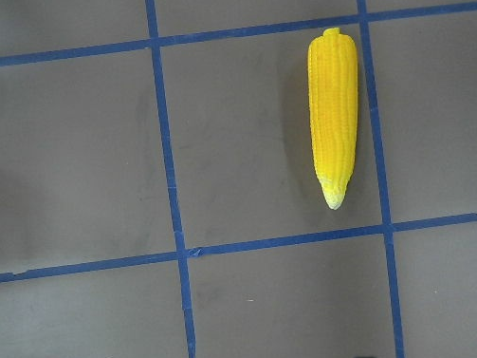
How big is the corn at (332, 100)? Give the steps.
Physical size ≈ 18.7 cm
Edges: (332, 28), (332, 208)
Apparent size = 208 − 28 = 180 px
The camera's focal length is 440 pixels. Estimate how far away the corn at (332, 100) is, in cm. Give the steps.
Distance = focal length × physical size ÷ apparent size = 440 × 18.7 ÷ 180 = 45.7 cm
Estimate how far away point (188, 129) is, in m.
0.49
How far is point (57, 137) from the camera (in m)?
0.49
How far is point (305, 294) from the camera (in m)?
0.50
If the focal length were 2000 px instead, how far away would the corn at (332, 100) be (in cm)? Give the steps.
Distance = focal length × physical size ÷ apparent size = 2000 × 18.7 ÷ 180 = 207.8 cm
